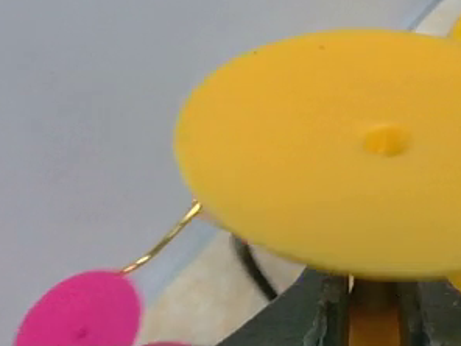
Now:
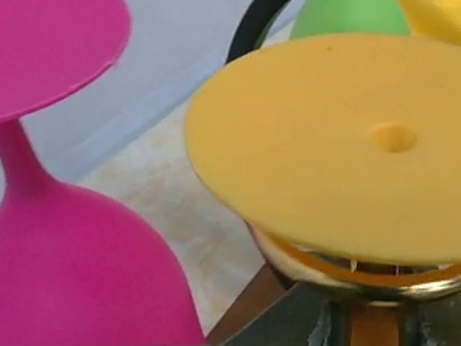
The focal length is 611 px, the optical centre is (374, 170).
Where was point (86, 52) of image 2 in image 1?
[124, 334]
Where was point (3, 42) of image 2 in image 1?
[93, 327]
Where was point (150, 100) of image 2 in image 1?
hidden
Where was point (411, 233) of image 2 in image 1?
moved
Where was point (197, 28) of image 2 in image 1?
hidden
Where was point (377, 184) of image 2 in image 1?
moved
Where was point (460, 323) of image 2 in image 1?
on the gripper
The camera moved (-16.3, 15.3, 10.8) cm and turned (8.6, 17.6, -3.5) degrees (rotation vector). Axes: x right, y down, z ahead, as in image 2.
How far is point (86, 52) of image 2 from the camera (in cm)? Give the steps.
In image 1: (124, 334)
Lens distortion: small
Without the rotation = (124, 334) rotated by (-8.6, -17.6, 3.5) degrees = (-179, 459)
Parallax in y = 459 − 52 = 407 px
Pixels from centre = 459 − 170 = 289 px
Depth = (focal length × move down − pixels from centre × move ahead) / parallax = (611 × 15.3 − 289 × 10.8) / 407 = (9348.3 − 3121.2) / 407 = 6227.1 / 407 = 15.3 cm
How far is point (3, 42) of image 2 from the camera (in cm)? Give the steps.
In image 1: (93, 327)
Lens distortion: small
Without the rotation = (93, 327) rotated by (-8.6, -17.6, 3.5) degrees = (-227, 452)
Parallax in y = 452 − 42 = 410 px
Pixels from centre = 452 − 170 = 282 px
Depth = (focal length × move down − pixels from centre × move ahead) / parallax = (611 × 15.3 − 282 × 10.8) / 410 = (9348.3 − 3045.6) / 410 = 6302.7 / 410 = 15.4 cm
